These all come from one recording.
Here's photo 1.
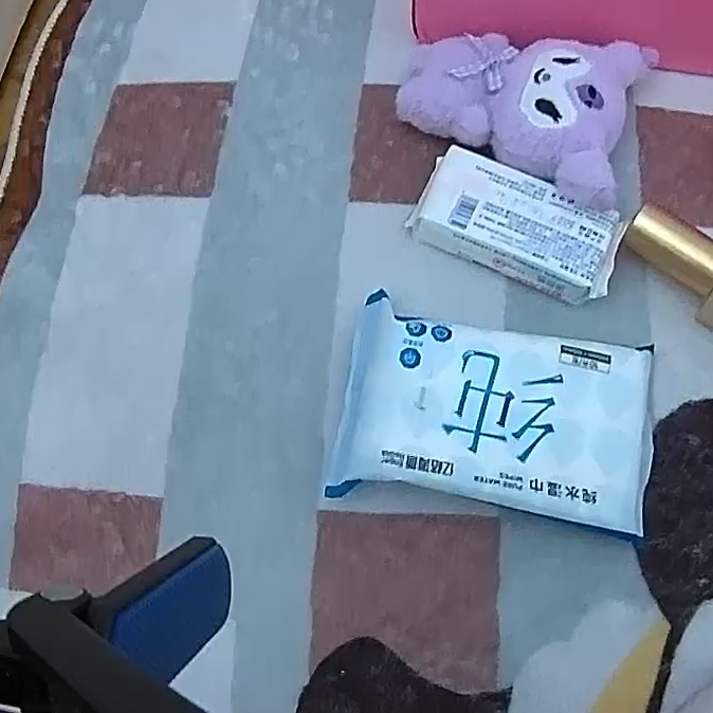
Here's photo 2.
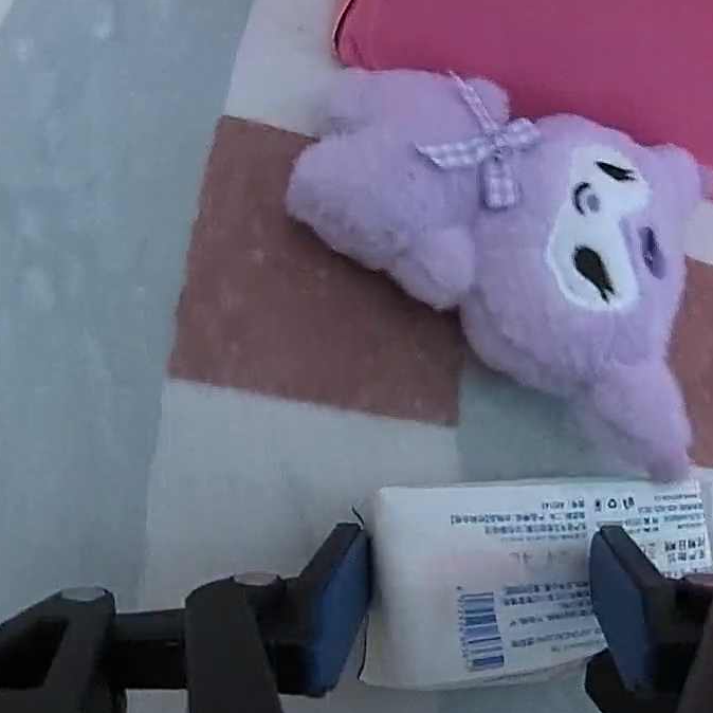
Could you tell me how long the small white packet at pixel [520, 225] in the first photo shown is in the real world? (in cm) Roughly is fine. Approximately 9 cm.
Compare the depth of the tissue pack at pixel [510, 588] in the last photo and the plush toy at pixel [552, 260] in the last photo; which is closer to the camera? The tissue pack sits closer.
